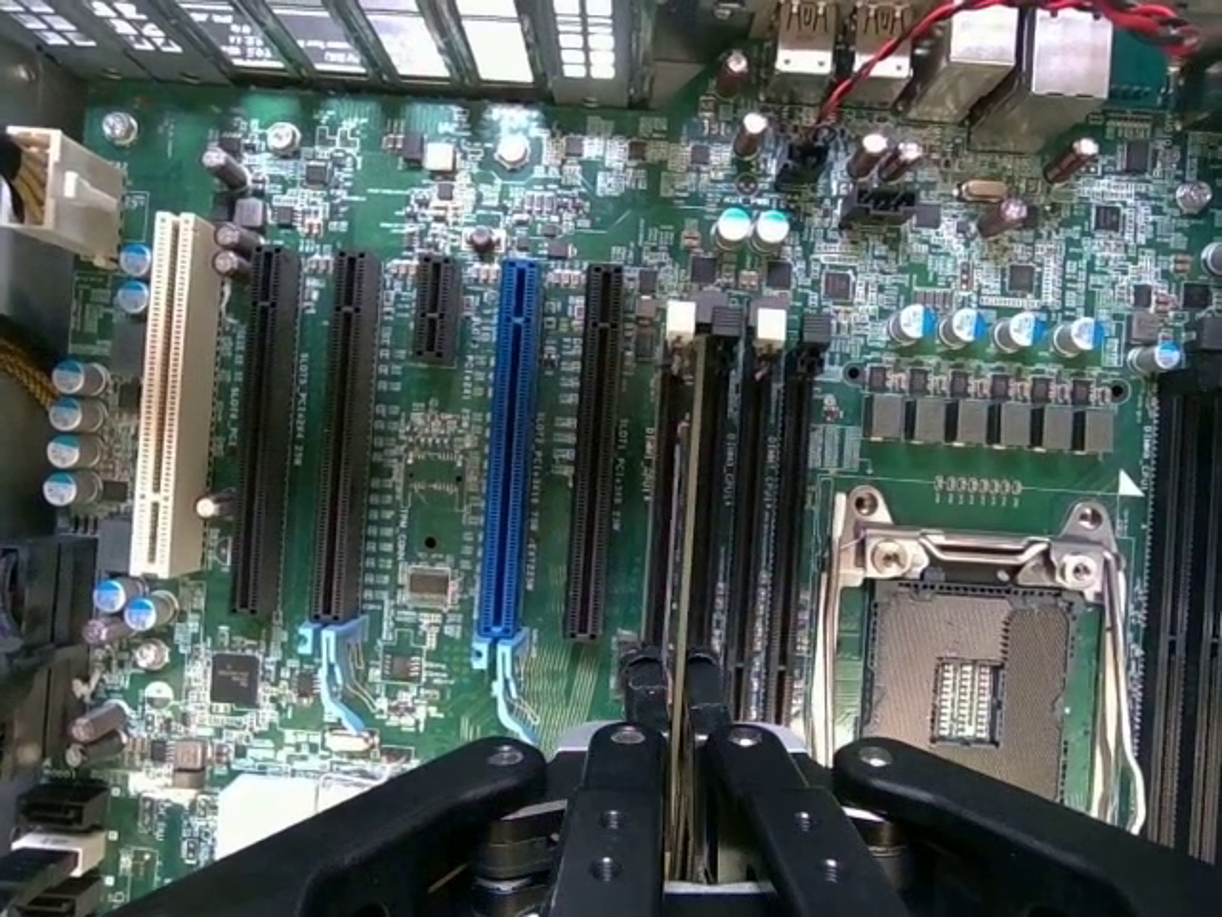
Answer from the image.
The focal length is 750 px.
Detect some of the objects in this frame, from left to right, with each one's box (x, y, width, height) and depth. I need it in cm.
1. white plastic connector: [0, 126, 126, 141], 17.2 cm
2. white plastic connector: [11, 831, 96, 46], 18.1 cm
3. green computer motherboard: [86, 80, 1134, 824], 18.6 cm
4. white plastic connector: [130, 212, 91, 367], 17.3 cm
5. white plastic connector: [664, 300, 33, 48], 16.9 cm
6. white plastic connector: [754, 306, 33, 49], 16.8 cm

